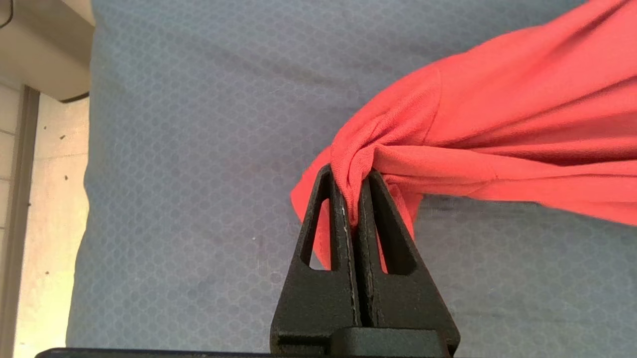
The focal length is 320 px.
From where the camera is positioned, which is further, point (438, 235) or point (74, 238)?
point (74, 238)

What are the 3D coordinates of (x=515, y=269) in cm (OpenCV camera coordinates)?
(11.3, 5.0, 18.9)

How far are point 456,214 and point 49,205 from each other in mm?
1059

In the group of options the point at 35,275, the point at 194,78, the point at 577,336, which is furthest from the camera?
the point at 35,275

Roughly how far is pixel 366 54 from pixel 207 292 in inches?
7.29

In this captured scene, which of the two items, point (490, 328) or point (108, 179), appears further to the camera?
point (108, 179)

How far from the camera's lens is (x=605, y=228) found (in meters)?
0.188

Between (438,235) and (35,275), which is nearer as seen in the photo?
(438,235)

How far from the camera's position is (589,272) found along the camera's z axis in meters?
0.186

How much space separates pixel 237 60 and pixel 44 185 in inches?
37.81

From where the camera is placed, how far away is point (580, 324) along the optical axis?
0.183 m

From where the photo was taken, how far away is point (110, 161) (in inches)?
9.08

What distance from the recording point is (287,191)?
0.206m

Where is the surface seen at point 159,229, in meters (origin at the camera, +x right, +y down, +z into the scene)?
(-0.104, 0.030, 0.210)

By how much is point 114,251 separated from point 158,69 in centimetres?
13.0

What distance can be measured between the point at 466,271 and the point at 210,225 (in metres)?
0.157

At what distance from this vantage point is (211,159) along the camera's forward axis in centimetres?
21.4

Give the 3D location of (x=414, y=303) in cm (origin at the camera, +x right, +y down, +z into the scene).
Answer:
(2.1, 2.8, 7.4)

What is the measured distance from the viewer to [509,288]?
0.188 metres

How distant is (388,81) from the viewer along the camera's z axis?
0.217 metres

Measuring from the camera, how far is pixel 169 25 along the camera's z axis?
0.240 metres

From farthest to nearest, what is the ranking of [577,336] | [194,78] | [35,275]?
[35,275] > [194,78] > [577,336]

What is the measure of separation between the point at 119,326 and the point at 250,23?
0.222 meters
